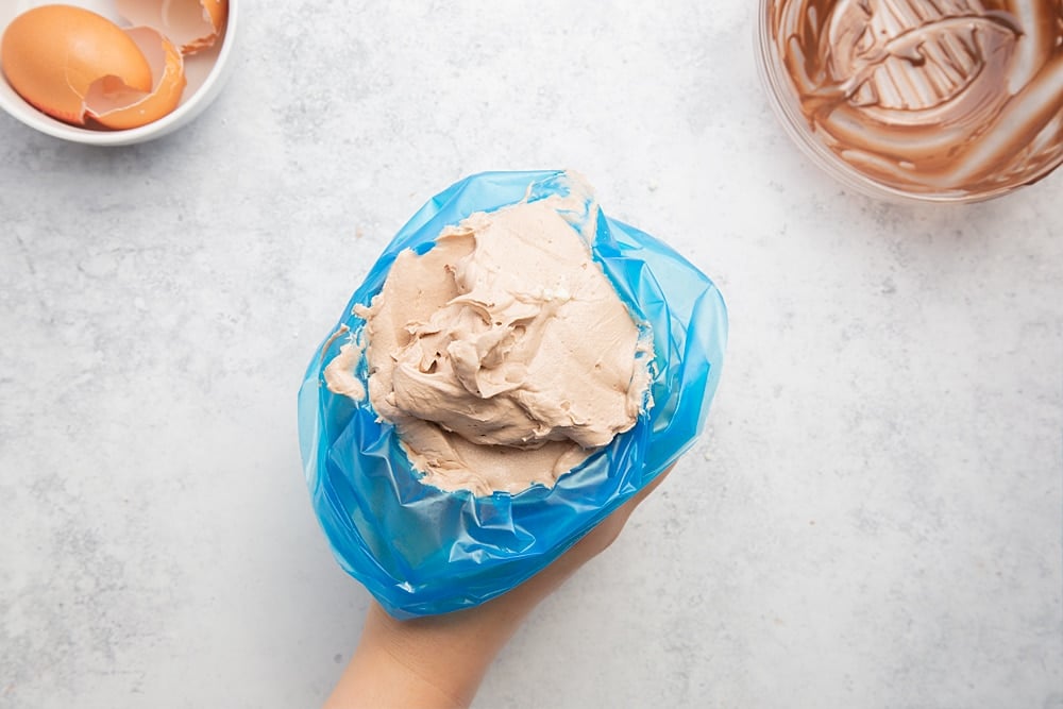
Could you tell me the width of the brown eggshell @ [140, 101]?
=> roughly 0.044 metres
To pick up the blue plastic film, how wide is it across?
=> roughly 0.160 metres
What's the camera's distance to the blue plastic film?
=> roughly 0.371 metres
